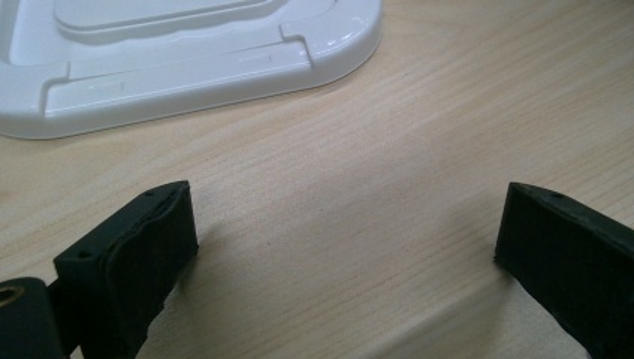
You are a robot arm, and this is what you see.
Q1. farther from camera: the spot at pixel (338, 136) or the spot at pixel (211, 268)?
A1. the spot at pixel (338, 136)

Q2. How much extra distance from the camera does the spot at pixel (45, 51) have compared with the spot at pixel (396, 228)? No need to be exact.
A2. approximately 1 inch

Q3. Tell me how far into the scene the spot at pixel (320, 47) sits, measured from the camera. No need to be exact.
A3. approximately 5 inches

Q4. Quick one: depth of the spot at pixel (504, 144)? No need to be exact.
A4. approximately 5 inches

